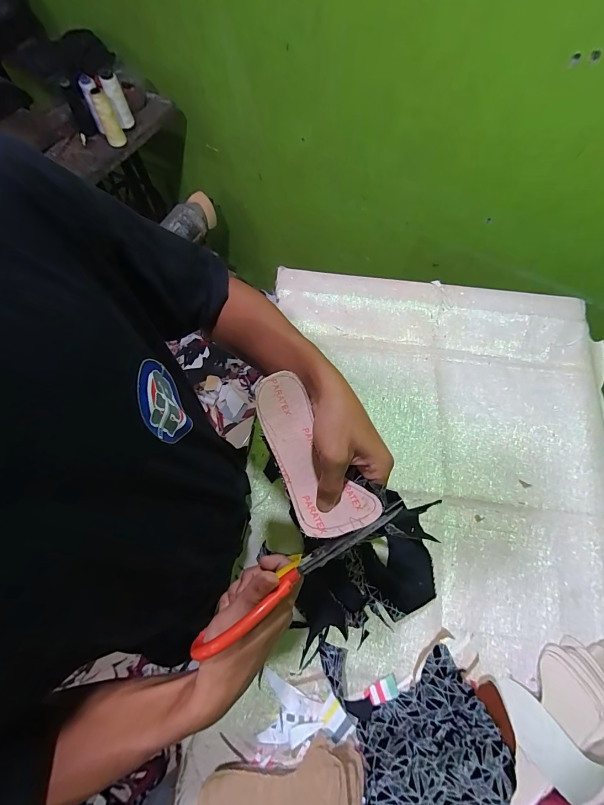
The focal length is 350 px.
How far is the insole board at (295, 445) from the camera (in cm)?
31.9
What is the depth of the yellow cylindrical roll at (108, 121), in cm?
87.1
